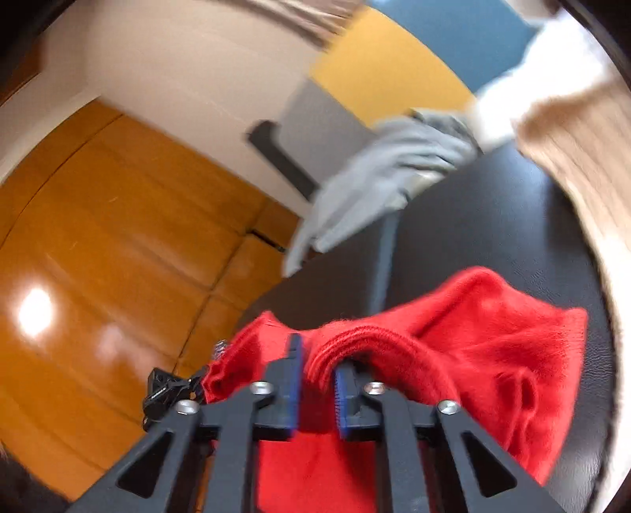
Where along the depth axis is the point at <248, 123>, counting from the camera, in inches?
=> ~44.2 inches
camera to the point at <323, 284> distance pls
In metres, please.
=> ~0.468 metres
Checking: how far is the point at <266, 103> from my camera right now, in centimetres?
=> ~100.3 centimetres
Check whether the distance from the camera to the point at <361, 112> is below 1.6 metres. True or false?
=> true
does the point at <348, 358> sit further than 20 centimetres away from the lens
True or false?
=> false
